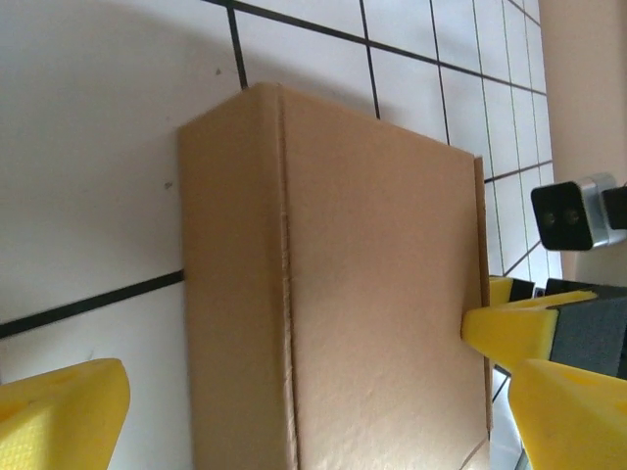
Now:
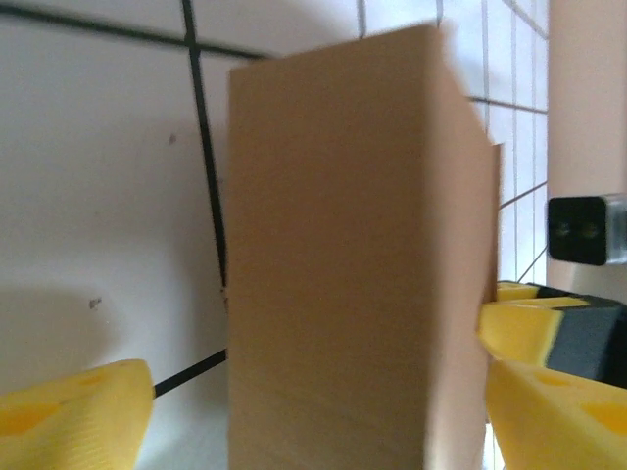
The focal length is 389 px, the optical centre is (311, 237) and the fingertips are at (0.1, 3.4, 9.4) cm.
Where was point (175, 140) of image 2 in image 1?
[220, 72]
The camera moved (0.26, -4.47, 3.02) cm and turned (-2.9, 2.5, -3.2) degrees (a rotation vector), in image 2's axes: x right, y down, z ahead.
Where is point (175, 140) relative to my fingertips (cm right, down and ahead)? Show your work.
In image 1: (220, 72)
Lens distortion: small
Corrected for the turn = (220, 72) rotated by (2.9, -2.5, 3.2) degrees = (210, 41)
Disparity in y = 41 - 140 = -99 px
Pixels from centre = 41 - 237 = -196 px
Depth = (focal length * move down - pixels from centre * move ahead) / disparity = (389 * (-4.47) - (-196) * 3.02) / (-99) = (-1738.83 - (-591.92)) / (-99) = -1146.91 / (-99) = 11.6 cm
Right of the camera = (x - centre x) * depth / focal length = (175 - 311) * 11.6 / 389 = -4.1 cm
Down from the camera = (y - centre y) * depth / focal length = (140 - 237) * 11.6 / 389 = -2.9 cm
From the fingertips = (right, down, depth) - fingertips = (-4.1, -2.9, 11.6) - (0.1, 3.4, 9.4) = (-4.2, -6.3, 2.2) cm
Would the fingertips close on that exact spot? no
